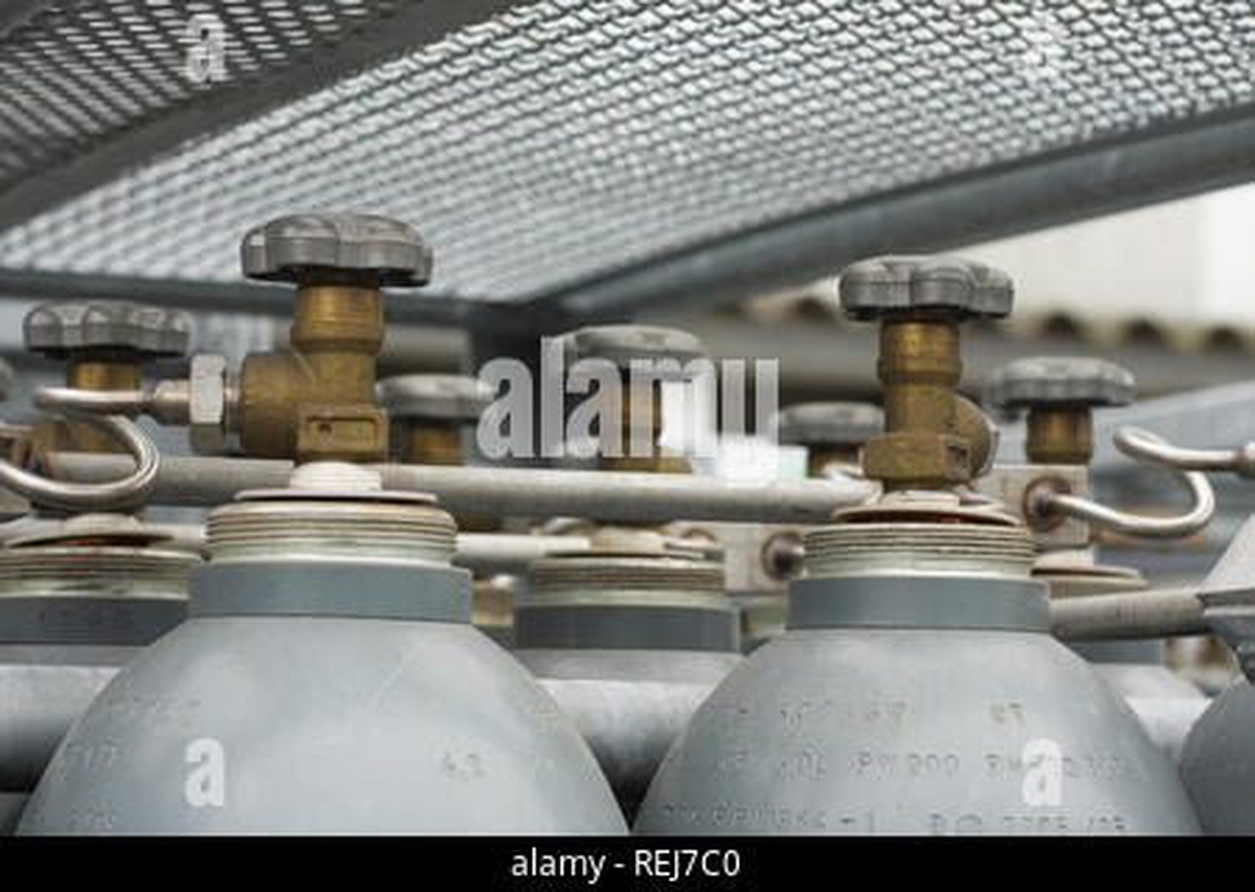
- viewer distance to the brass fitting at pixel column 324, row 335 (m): 1.350
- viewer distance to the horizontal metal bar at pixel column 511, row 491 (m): 1.511
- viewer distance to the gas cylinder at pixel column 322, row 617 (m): 1.228
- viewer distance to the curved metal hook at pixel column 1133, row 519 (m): 1.525
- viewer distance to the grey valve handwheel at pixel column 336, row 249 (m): 1.326
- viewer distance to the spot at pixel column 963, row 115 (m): 1.590
